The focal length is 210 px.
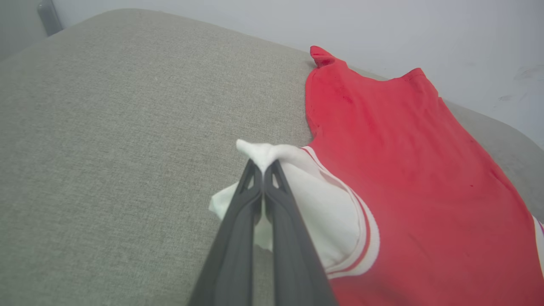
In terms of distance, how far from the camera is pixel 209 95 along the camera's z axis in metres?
0.254

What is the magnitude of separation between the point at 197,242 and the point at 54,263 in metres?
0.093

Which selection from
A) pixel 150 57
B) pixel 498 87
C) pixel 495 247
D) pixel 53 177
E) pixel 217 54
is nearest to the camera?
pixel 53 177

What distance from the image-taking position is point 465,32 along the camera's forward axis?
52.8 centimetres

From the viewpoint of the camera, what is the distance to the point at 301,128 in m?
0.253

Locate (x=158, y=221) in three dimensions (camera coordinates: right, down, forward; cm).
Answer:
(-8.6, 5.8, 16.0)

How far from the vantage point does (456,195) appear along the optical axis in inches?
9.79

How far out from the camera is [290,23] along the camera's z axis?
56.0 centimetres

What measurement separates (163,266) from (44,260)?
77 millimetres

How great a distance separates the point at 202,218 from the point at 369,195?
16.5cm

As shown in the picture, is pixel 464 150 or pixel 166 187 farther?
pixel 464 150

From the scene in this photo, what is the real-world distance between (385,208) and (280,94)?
188mm

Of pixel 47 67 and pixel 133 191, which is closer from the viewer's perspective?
pixel 133 191

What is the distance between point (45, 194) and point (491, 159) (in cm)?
53.3

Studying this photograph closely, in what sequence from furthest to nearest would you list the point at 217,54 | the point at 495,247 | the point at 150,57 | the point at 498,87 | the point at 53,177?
the point at 498,87 > the point at 217,54 > the point at 150,57 > the point at 495,247 > the point at 53,177

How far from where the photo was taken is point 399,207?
0.721 ft

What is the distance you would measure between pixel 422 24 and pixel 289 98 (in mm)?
516

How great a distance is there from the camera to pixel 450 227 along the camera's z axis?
22.0 centimetres

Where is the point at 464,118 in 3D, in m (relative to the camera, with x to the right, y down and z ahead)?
(0.406, -0.059, 0.415)

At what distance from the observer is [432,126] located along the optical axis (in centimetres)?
32.2

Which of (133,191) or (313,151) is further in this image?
(313,151)

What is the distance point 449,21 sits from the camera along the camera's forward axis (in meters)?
0.515

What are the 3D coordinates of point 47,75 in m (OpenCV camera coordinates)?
(-0.251, -0.081, 0.222)
